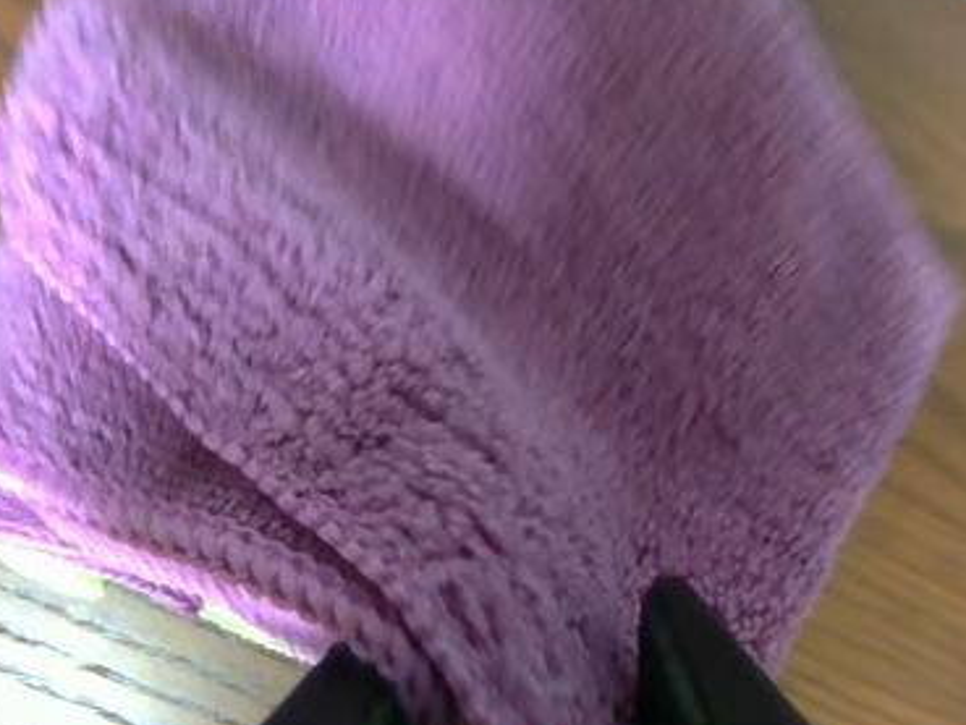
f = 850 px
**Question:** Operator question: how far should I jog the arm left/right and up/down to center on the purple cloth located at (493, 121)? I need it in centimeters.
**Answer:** 1.0 cm left, 2.0 cm up

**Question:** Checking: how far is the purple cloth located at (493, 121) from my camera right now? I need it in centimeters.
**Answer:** roughly 22.4 cm

